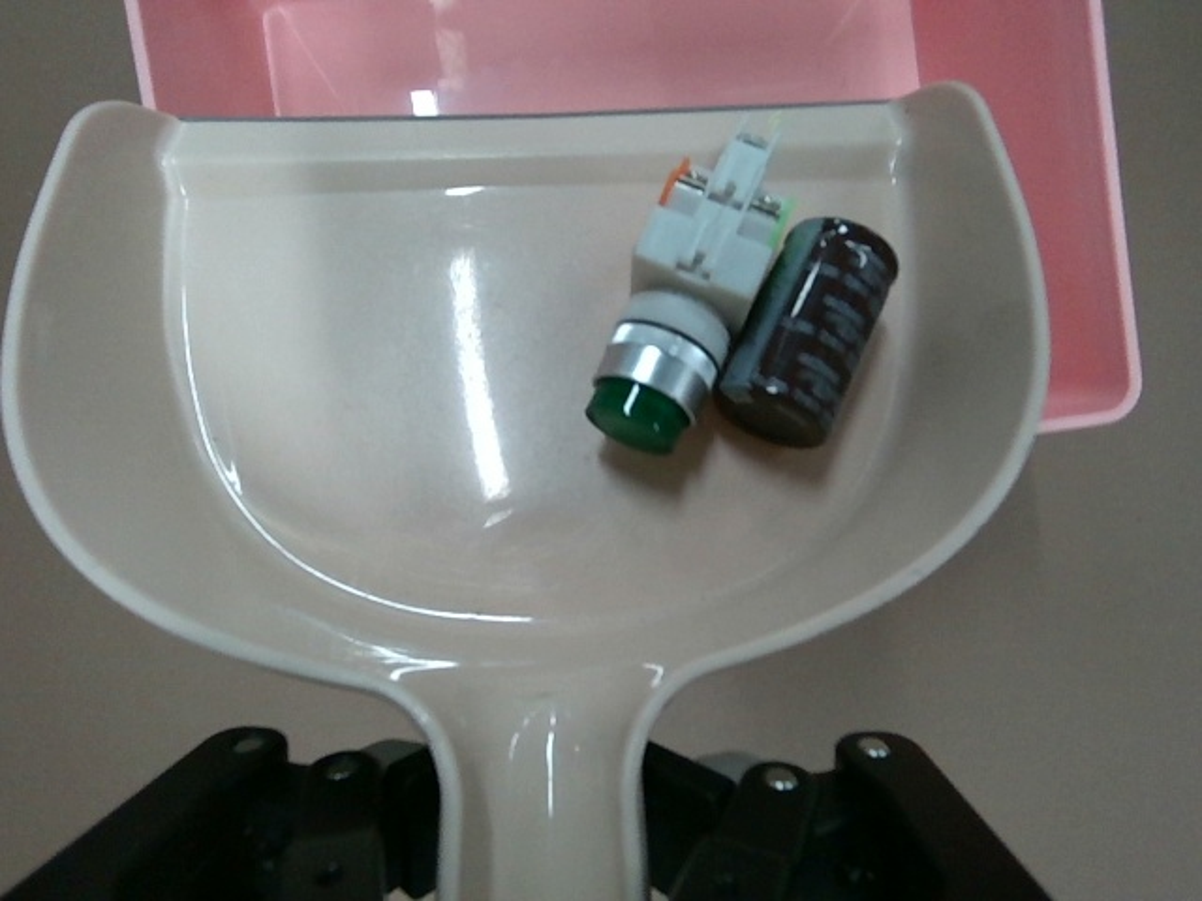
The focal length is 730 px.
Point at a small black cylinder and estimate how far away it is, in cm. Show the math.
Pixel: (816, 310)
Edge pixels: (762, 437), (852, 222)
Apparent size = √((852 − 762)² + (437 − 222)²) = 233 px
True size ≈ 5.4 cm
Depth = focal length × true size / apparent size = 730 × 5.4 / 233 = 16.9 cm
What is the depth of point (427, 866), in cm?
8.6
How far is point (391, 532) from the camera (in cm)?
17.4
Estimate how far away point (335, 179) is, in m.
0.19
